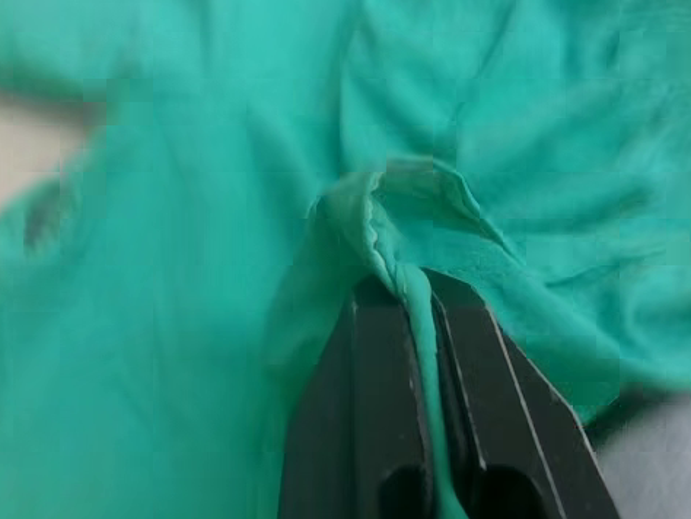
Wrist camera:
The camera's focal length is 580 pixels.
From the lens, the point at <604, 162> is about 169 millimetres away.
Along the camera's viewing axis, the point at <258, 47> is 205 millimetres out.
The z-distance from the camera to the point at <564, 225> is 156 millimetres.
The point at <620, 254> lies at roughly 148 millimetres from the camera.
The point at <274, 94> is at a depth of 196 millimetres.
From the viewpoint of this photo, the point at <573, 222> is 157 millimetres away.
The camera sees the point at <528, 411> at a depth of 63 millimetres.
